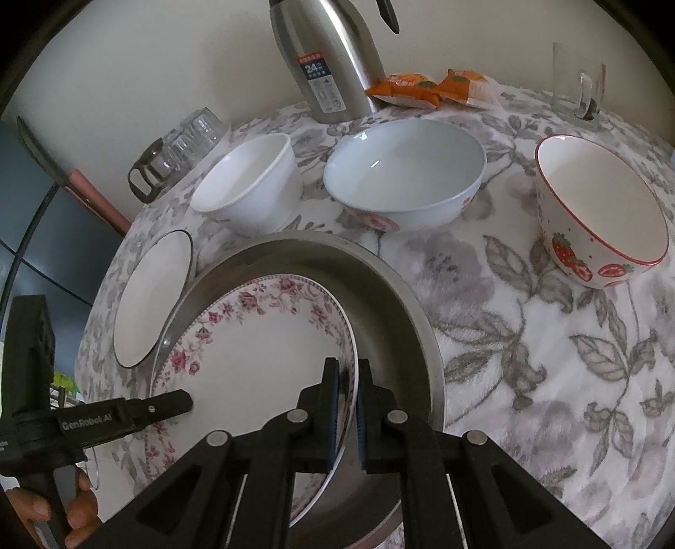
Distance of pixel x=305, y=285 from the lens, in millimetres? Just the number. 160
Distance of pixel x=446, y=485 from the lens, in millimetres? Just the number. 47
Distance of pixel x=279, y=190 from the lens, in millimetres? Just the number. 213
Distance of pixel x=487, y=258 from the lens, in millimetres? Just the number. 159
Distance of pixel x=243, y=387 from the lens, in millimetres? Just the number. 169
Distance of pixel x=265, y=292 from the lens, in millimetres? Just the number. 183
